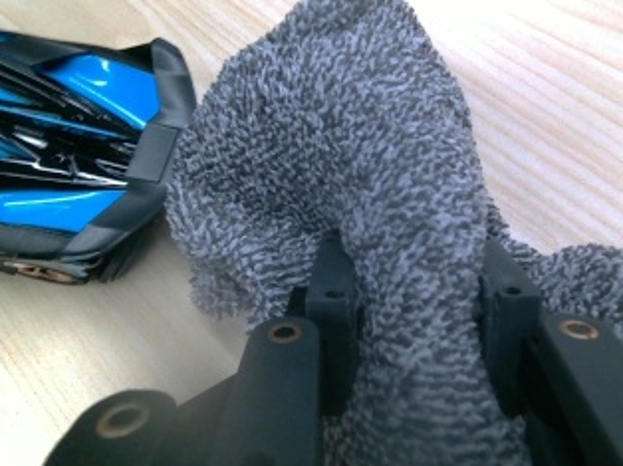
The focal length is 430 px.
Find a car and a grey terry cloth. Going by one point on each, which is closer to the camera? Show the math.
Car: at (70, 112), depth ≈ 11.5 cm
Grey terry cloth: at (328, 143), depth ≈ 9.1 cm
Comparison: 9.1 < 11.5
Answer: grey terry cloth
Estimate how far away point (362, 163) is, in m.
0.088
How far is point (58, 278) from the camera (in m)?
0.122
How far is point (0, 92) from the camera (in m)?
0.114
